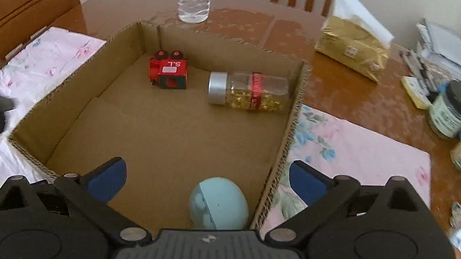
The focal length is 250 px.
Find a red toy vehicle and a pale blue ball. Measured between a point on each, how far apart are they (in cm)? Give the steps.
Red toy vehicle: pixel (168, 73), depth ≈ 31.5 cm
Pale blue ball: pixel (219, 204), depth ≈ 20.6 cm
Difference in the image plane ≈ 13.8 cm
Depth difference = 31.5 - 20.6 = 10.9 cm
Straight-line distance = sqrt(difference in the image plane^2 + depth difference^2) = sqrt(13.8^2 + 10.9^2) = 17.6 cm
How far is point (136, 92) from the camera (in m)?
0.332
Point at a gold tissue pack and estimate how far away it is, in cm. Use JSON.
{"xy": [353, 50], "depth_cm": 36.5}
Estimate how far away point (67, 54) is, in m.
0.412
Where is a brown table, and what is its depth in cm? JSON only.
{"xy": [336, 87], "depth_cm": 36.1}
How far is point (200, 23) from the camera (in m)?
0.479
